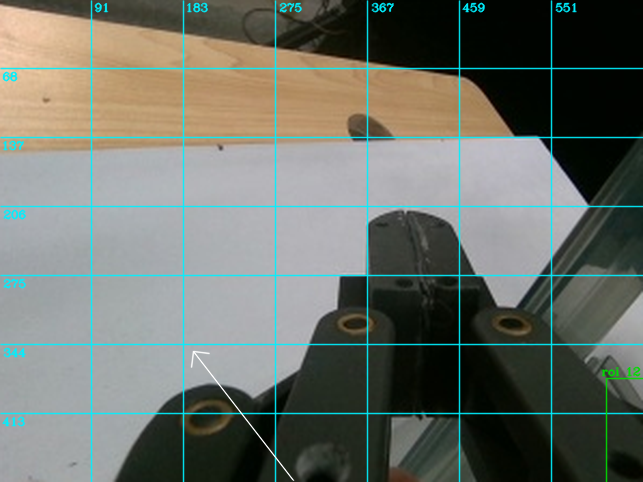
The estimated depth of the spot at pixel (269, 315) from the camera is 191 millimetres.
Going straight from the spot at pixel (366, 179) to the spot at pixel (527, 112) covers 727 millimetres.
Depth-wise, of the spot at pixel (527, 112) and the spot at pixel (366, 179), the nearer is the spot at pixel (366, 179).
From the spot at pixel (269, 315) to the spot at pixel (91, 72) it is 152 millimetres.
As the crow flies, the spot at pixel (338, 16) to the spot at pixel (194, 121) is 1275 millimetres.
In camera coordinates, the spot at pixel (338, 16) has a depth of 1378 millimetres.
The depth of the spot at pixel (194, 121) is 259 millimetres.
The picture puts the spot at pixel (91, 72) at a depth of 237 millimetres.
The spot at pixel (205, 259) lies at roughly 189 millimetres from the camera.
